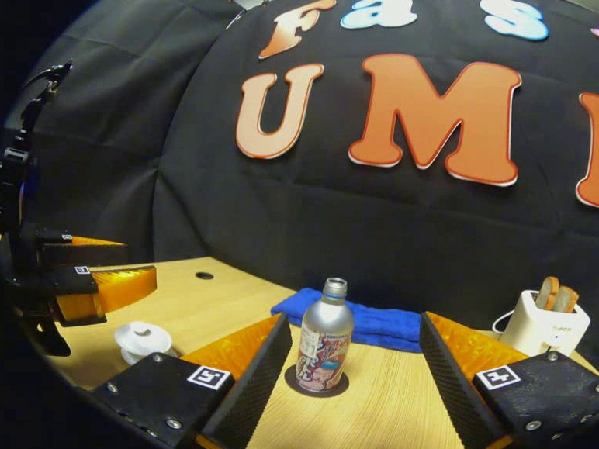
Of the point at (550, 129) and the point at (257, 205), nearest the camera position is the point at (550, 129).
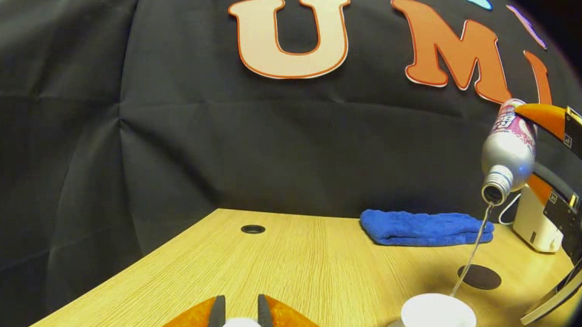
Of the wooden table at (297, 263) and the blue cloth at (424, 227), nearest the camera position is the wooden table.
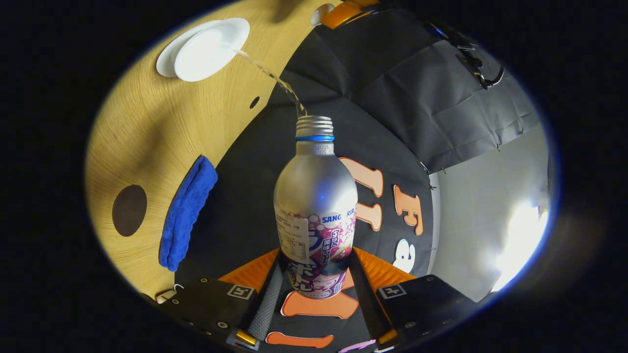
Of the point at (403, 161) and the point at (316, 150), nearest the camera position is the point at (316, 150).
